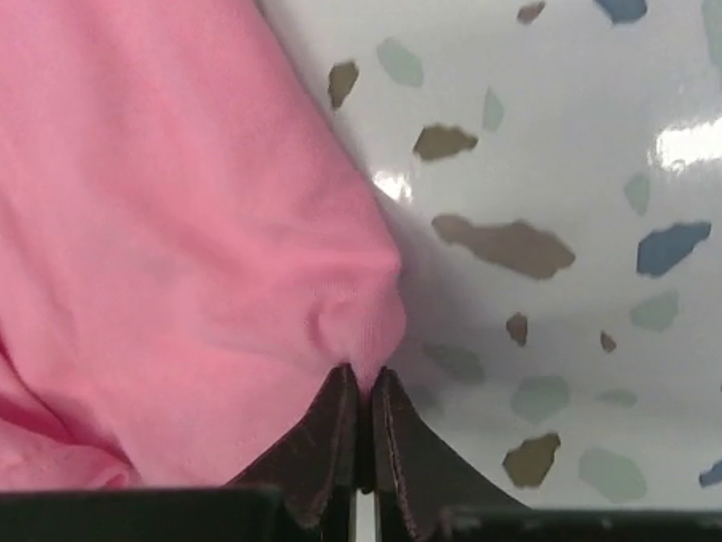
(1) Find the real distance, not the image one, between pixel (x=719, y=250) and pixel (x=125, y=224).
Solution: 13.6 centimeters
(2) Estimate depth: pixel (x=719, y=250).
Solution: 12.5 centimeters
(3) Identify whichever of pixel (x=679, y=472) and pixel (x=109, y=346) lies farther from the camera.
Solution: Pixel (x=109, y=346)
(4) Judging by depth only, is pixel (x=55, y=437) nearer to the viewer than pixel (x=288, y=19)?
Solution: No
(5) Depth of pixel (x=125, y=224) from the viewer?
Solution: 15.9 centimeters
